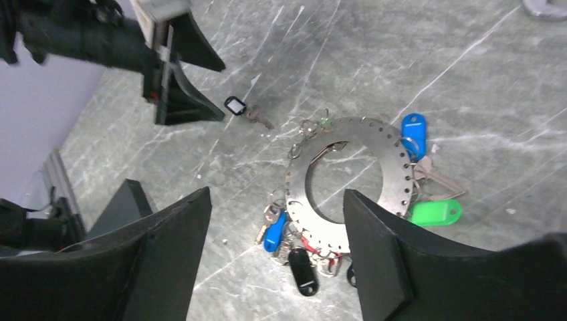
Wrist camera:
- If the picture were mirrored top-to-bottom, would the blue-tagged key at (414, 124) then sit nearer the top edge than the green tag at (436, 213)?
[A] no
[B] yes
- [A] no
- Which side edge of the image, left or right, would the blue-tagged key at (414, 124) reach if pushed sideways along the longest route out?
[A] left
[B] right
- [A] left
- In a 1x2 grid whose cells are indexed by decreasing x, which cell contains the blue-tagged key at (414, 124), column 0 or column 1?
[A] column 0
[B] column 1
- [A] column 0
